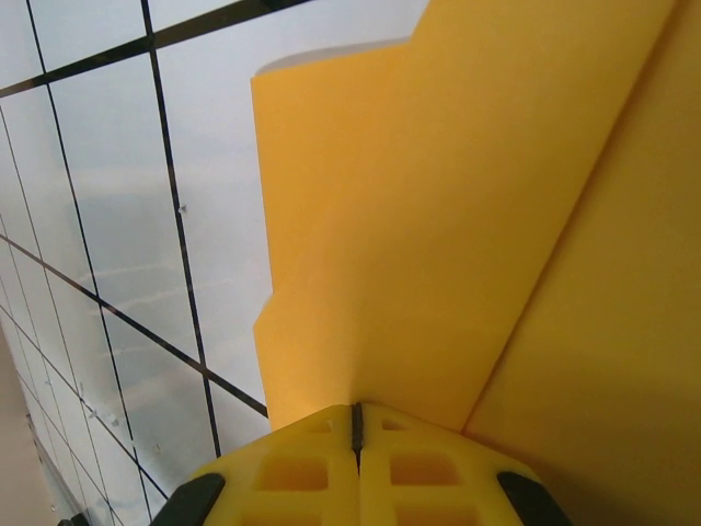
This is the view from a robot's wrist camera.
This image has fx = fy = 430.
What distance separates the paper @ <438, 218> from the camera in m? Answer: 0.069
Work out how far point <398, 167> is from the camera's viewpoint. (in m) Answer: 0.072
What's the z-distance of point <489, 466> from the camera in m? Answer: 0.064
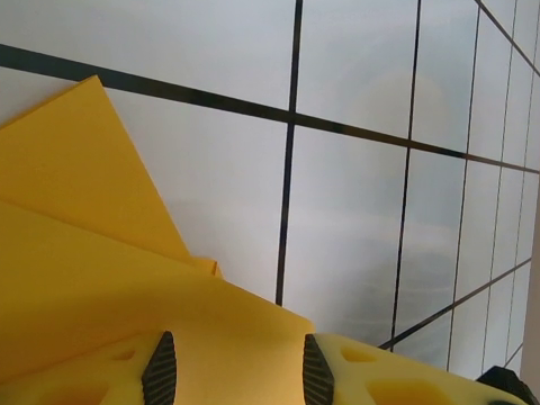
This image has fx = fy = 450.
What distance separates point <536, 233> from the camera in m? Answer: 0.592
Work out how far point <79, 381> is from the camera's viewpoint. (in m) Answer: 0.069
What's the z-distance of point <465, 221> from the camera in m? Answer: 0.312
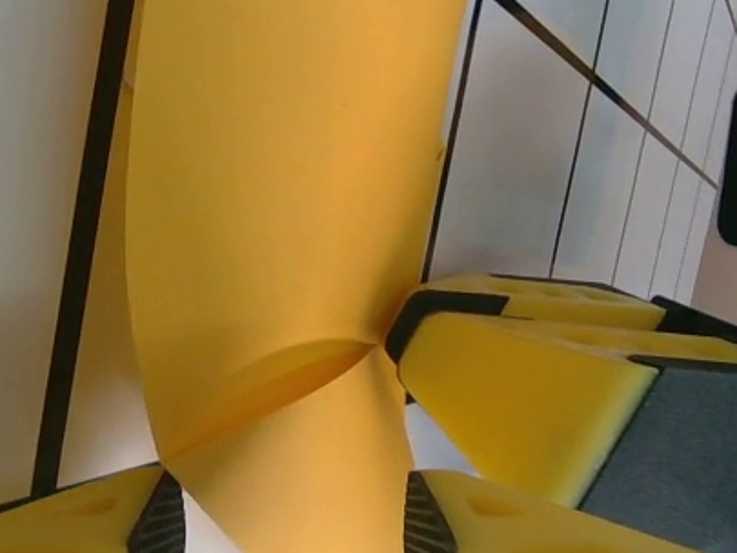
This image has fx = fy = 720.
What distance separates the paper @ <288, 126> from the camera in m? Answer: 0.111
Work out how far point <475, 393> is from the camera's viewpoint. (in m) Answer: 0.132
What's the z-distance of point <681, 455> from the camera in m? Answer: 0.126
